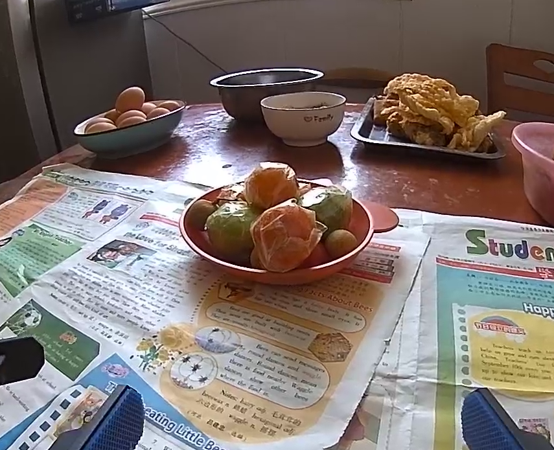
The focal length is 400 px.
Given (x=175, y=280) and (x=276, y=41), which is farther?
(x=276, y=41)

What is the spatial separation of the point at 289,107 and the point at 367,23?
835 mm

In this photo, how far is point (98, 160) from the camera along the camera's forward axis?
57.5 cm

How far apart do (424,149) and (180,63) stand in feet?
3.697

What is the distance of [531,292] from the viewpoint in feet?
0.804

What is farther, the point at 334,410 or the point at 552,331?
the point at 552,331

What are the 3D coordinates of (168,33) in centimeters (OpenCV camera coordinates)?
(-38.9, -69.4, 127.6)

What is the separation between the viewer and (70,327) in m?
0.251

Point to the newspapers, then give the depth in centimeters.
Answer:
(553, 348), 19.8 centimeters

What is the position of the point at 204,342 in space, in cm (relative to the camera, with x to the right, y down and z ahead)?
(-4.5, 7.0, 23.1)

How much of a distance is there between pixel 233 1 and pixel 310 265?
125.4cm

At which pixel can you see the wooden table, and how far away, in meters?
(411,166), 0.453 meters

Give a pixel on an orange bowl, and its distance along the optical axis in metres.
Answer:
[281,270], 0.241 metres

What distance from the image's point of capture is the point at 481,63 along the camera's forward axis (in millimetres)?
1150

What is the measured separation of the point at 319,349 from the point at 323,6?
4.128 feet

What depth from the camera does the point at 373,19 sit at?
117.0cm

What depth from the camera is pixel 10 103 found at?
2.618ft

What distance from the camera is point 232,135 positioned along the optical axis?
1.977 feet

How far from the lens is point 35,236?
381 millimetres

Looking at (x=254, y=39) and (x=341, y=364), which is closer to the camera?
(x=341, y=364)

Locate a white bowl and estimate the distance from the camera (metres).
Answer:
[304,118], 0.483 metres
